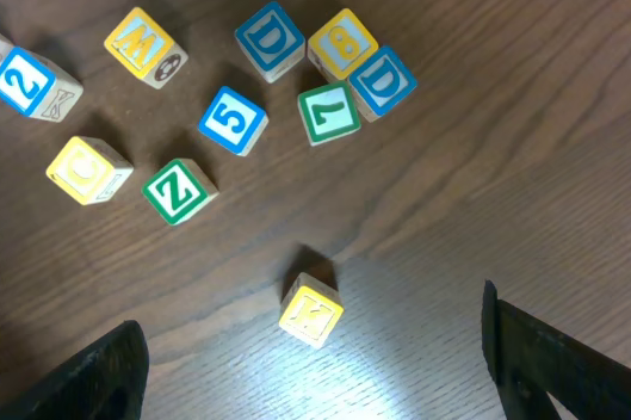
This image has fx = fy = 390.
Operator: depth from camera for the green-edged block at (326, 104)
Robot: 0.226 meters.
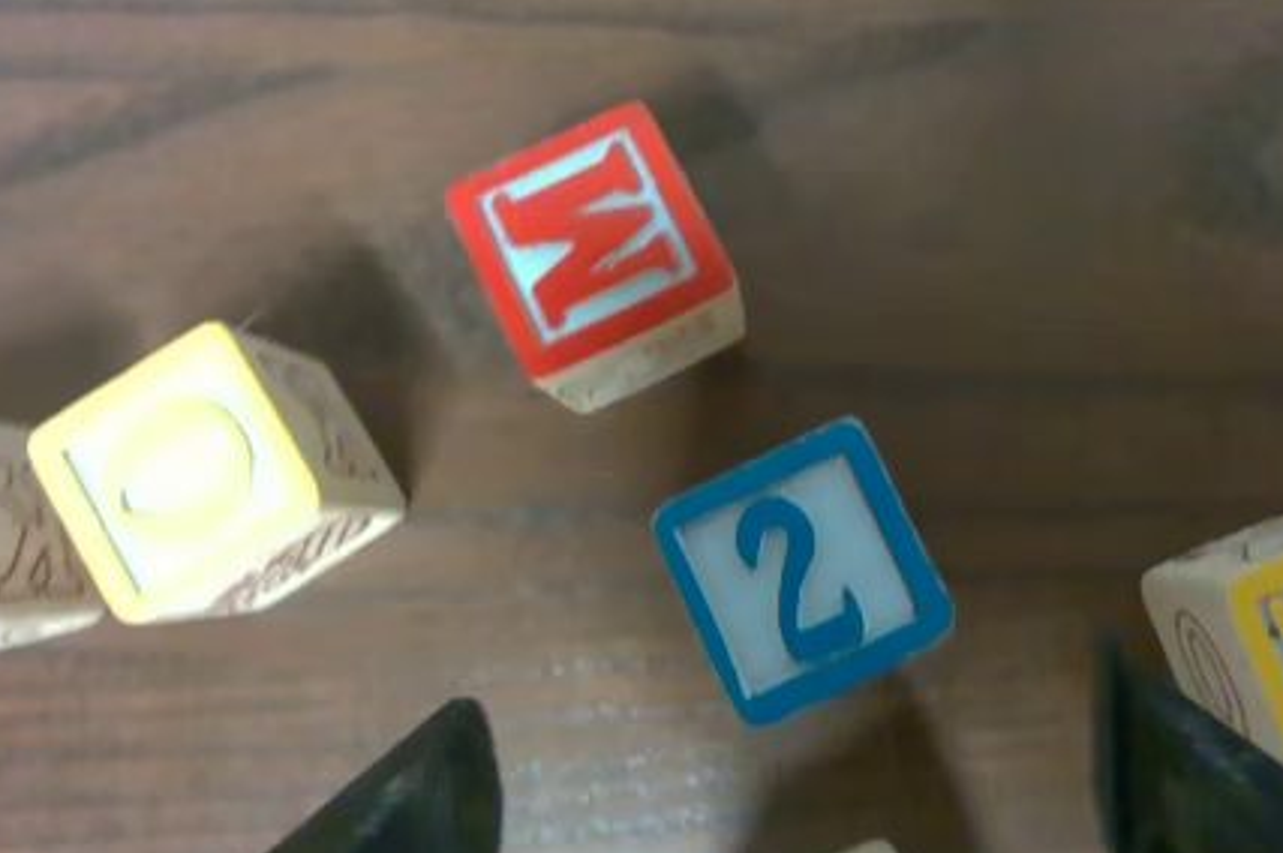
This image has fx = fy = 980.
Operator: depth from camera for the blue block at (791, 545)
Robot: 0.120 meters.
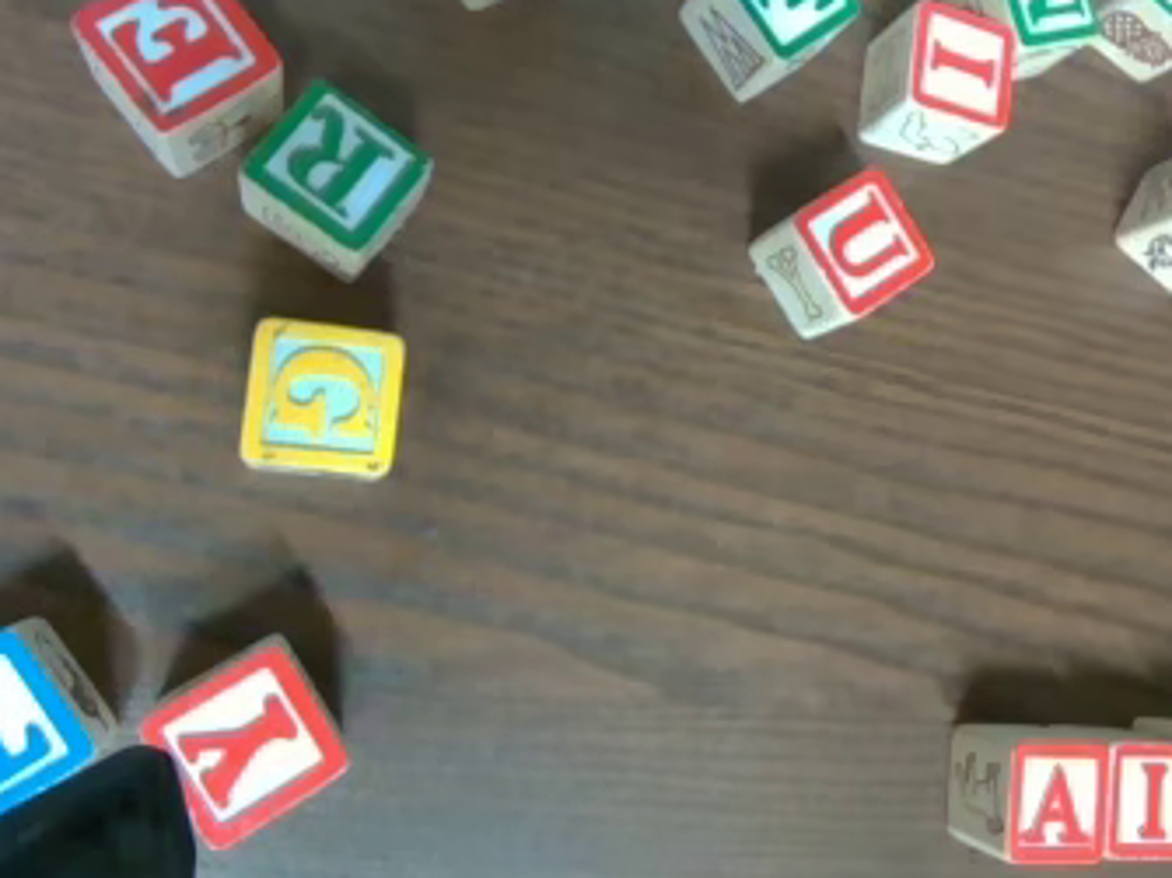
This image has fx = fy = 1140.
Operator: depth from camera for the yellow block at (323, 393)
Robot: 0.236 meters.
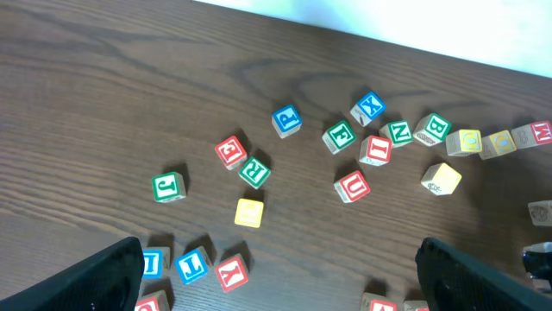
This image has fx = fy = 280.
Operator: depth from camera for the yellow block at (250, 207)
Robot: 0.335 meters.
